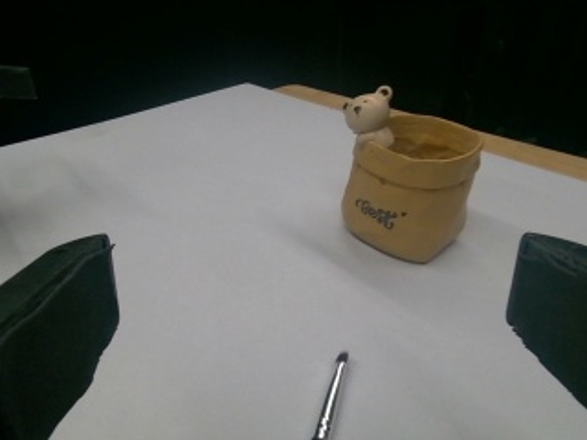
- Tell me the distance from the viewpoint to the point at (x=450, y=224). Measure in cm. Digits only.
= 26.2
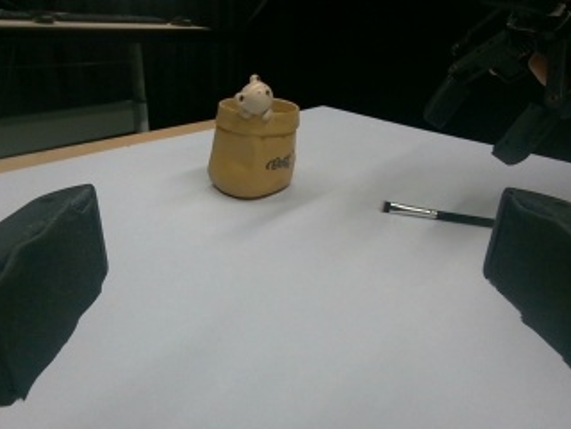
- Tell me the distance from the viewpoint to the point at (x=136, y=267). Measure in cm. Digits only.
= 25.4
